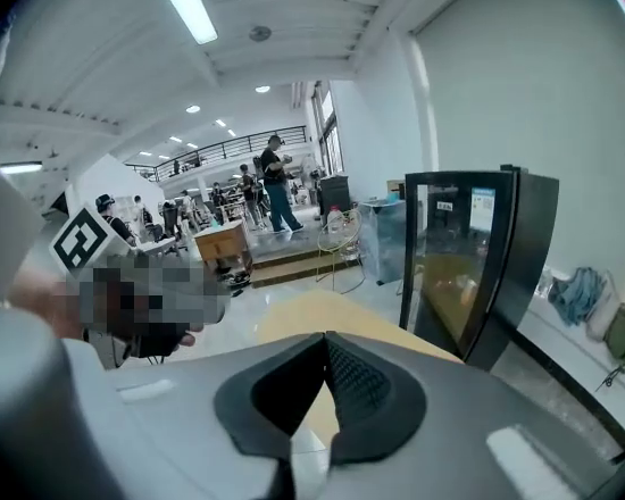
which one closer to camera, the spot at pixel [240, 258] or the spot at pixel [472, 225]? Answer: The spot at pixel [472, 225]
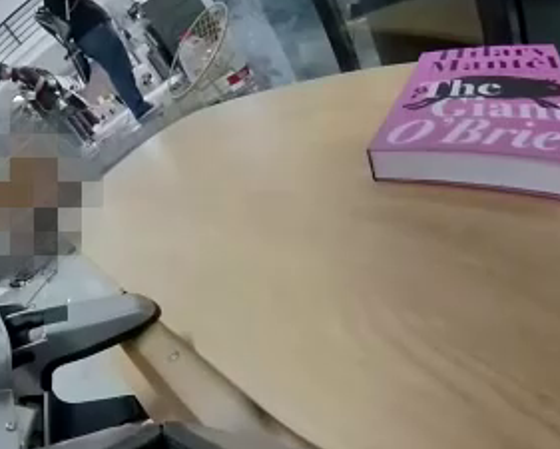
which one closer to camera, the spot at pixel [323, 244] or the spot at pixel [437, 358]? Answer: The spot at pixel [437, 358]
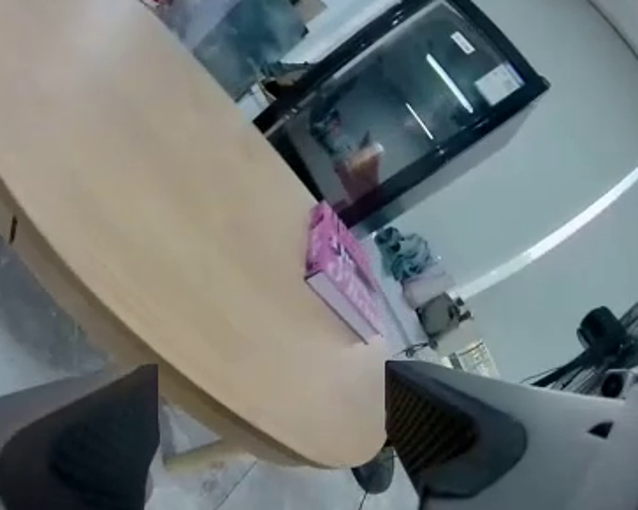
which one closer to camera, the spot at pixel [282, 97] or the spot at pixel [343, 276]? Answer: The spot at pixel [343, 276]
